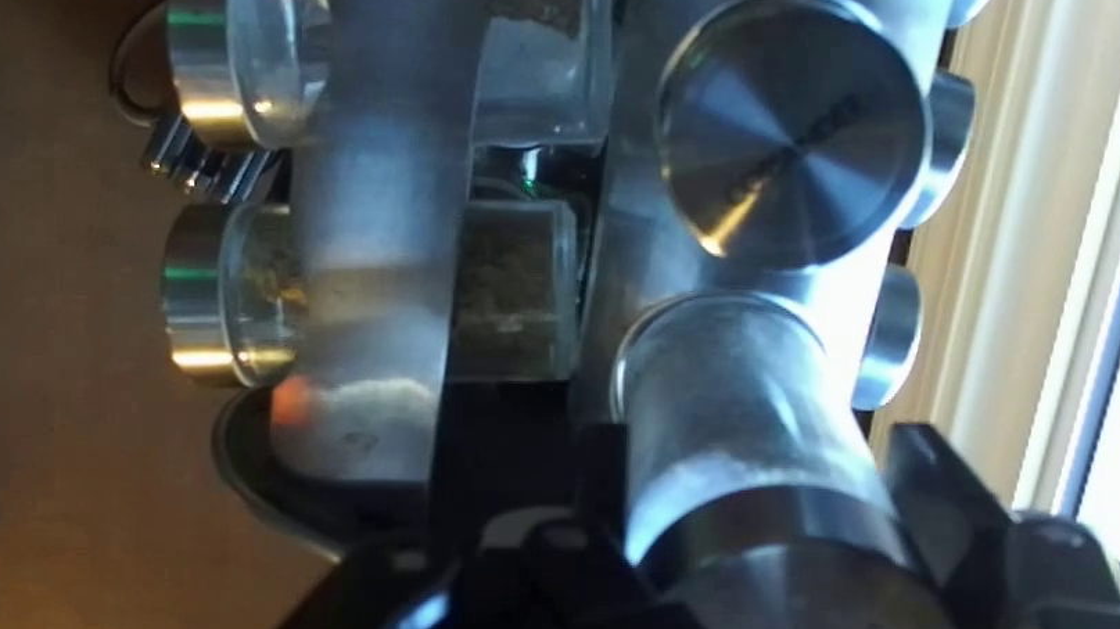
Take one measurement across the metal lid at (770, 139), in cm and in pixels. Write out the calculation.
True span ~ 4.6 cm
Edges: (669, 190), (910, 70)
Span in the image = sqrt((910 - 669)**2 + (190 - 70)**2) = 269 px
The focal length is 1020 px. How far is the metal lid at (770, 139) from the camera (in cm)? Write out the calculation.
Depth = focal length * true span / span in the image = 1020 * 4.6 / 269 = 17.4 cm
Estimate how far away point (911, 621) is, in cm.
13.0
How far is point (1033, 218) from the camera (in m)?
0.616
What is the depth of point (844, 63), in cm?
17.8
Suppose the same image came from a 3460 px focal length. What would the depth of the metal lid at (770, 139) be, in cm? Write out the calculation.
Depth = focal length * true span / span in the image = 3460 * 4.6 / 269 = 59.2 cm
